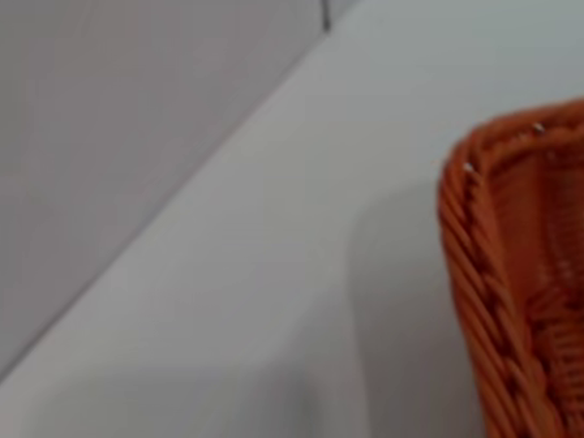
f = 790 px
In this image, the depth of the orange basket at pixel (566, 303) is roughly 32.9cm.
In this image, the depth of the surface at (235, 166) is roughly 38.4cm.
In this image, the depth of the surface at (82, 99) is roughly 29.4cm.
